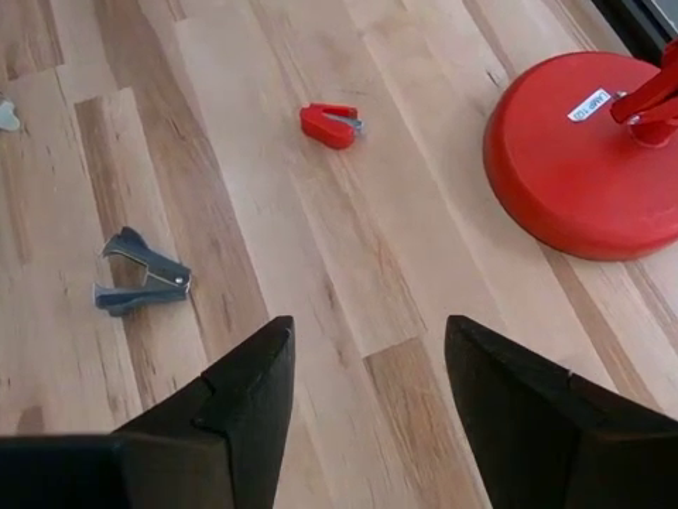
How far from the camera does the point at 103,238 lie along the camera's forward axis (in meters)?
0.305

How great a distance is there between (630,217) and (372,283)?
0.162 m

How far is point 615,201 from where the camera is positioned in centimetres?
28.1

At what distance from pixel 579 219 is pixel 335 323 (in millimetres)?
162

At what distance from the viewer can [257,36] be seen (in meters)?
0.359

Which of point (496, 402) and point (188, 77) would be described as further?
point (188, 77)

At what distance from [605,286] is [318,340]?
185 millimetres

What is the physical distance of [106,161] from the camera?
1.063ft

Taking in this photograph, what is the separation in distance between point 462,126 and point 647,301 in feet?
0.546

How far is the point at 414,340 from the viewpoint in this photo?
28.2cm

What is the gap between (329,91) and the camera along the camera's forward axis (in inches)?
13.44

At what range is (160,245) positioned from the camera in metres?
0.303

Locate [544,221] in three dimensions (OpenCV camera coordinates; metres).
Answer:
(0.129, -0.021, 0.287)

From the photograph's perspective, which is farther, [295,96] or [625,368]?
[295,96]

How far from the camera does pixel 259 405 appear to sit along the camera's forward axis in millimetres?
72

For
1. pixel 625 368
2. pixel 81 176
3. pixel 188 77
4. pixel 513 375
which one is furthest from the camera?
pixel 188 77

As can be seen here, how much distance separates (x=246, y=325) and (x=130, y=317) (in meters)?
0.075

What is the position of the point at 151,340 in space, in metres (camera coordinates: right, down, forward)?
(-0.117, 0.053, 0.283)

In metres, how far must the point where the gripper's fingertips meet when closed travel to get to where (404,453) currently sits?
0.181

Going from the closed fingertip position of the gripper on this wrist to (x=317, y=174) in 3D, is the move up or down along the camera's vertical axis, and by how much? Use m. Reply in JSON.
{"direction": "up", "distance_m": 0.074}

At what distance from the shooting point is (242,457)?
0.208 feet

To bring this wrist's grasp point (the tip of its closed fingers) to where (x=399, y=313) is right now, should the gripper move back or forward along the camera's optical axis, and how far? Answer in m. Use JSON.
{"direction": "forward", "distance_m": 0.178}

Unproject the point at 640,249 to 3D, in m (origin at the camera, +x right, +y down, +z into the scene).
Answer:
(0.185, -0.003, 0.280)

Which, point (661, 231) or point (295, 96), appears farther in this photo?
point (295, 96)

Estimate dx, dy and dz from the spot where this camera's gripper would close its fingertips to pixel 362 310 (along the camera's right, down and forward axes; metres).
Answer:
(0.005, 0.016, 0.179)

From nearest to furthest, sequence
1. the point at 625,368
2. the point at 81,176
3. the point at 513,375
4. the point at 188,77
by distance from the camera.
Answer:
the point at 513,375
the point at 625,368
the point at 81,176
the point at 188,77

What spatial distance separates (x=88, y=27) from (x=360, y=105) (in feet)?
0.764
